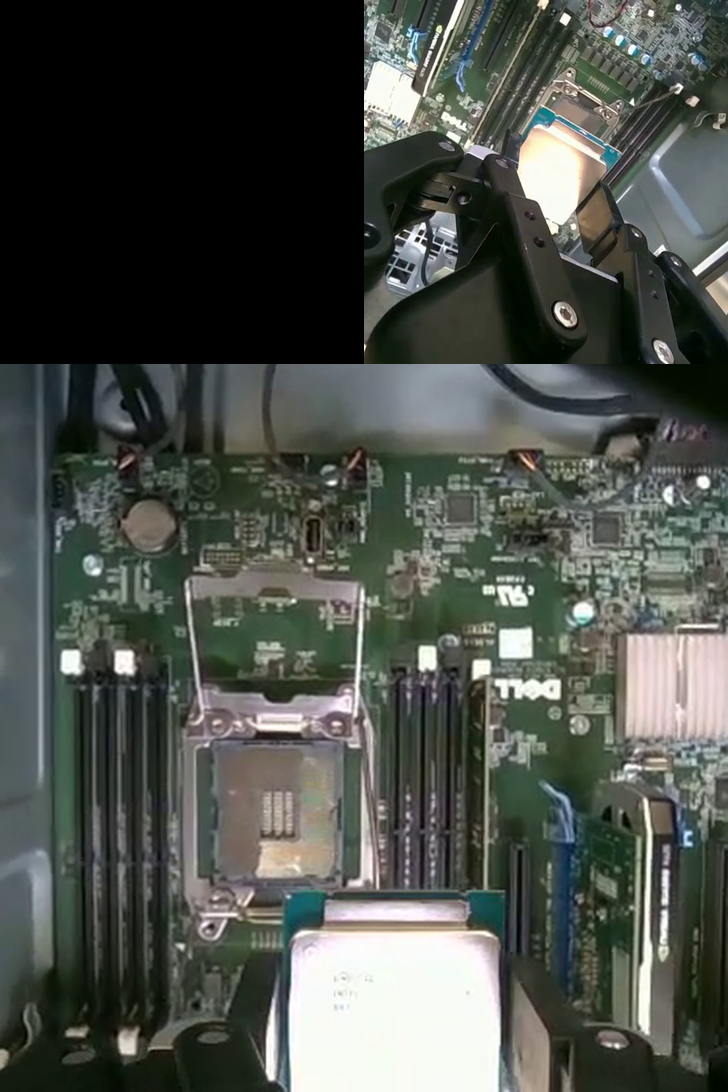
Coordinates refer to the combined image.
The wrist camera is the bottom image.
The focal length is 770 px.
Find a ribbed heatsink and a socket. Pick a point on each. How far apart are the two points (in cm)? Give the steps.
Ribbed heatsink: pixel (674, 684), depth ~ 29.5 cm
Socket: pixel (272, 811), depth ~ 30.5 cm
Offset across the image ~ 16.4 cm
Depth offset = 30.5 - 29.5 = 1.0 cm
Total distance = sqrt(offset across the image**2 + depth offset**2) = sqrt(16.4**2 + 1.0**2) = 16.4 cm
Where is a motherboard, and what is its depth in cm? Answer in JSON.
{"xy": [565, 559], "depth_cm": 30.4}
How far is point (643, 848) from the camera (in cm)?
23.9
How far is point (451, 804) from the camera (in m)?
0.303
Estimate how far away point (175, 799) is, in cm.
30.6
